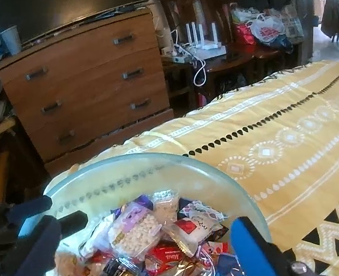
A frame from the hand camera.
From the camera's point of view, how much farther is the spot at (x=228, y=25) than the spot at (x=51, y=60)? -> 74.0 cm.
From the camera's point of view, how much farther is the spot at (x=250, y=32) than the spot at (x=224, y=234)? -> 123.9 cm.
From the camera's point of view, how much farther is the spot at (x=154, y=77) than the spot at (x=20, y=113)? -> 29.2 cm.
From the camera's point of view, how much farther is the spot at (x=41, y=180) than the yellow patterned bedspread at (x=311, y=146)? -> 57.6 cm.
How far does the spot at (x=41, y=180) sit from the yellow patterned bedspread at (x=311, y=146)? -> 122.1 cm.
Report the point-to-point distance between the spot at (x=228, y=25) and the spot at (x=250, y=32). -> 18.3 cm.
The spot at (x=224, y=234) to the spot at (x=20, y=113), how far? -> 100.0 cm.
